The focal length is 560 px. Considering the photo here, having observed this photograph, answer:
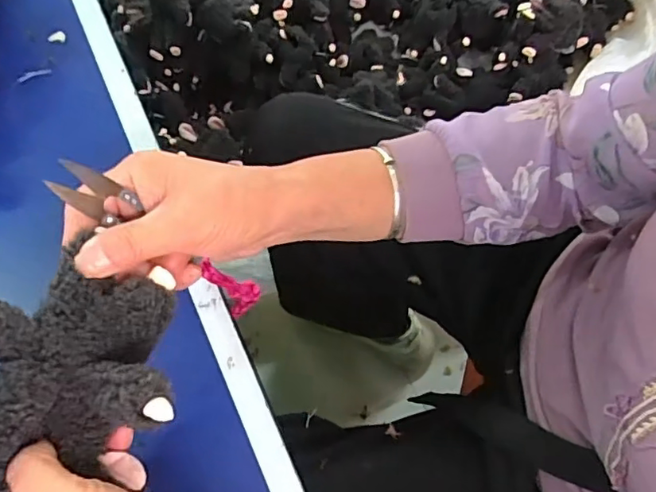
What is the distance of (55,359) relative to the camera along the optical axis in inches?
11.08

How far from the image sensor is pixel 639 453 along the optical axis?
0.932 ft

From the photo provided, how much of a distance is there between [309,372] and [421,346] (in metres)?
0.205

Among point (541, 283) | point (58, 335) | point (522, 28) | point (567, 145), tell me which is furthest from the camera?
point (522, 28)

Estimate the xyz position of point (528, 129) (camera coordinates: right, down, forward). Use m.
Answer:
(0.138, -0.080, 0.386)

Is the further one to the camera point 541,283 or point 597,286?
point 541,283

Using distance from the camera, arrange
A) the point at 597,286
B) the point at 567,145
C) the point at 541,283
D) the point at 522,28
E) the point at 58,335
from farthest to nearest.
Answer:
the point at 522,28, the point at 541,283, the point at 597,286, the point at 567,145, the point at 58,335

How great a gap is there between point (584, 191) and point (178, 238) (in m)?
0.270

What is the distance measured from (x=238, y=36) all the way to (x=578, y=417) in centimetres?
82.2

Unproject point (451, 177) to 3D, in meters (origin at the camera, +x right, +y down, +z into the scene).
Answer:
(0.083, -0.045, 0.375)

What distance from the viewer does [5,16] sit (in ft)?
1.610

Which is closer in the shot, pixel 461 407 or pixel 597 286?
pixel 597 286

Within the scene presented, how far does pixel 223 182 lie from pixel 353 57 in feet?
2.693

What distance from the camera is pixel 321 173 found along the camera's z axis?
0.360m

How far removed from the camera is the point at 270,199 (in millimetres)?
332

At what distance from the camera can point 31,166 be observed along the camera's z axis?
44.6 centimetres

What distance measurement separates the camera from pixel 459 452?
18.22 inches

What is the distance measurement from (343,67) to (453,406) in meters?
0.722

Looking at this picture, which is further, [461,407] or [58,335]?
[461,407]

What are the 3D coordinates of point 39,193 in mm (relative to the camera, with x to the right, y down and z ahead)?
(-221, -39, 437)

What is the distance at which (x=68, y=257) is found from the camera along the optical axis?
30.0 centimetres

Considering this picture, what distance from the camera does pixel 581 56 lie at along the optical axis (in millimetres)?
1033

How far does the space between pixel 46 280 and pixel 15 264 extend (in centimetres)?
2.4
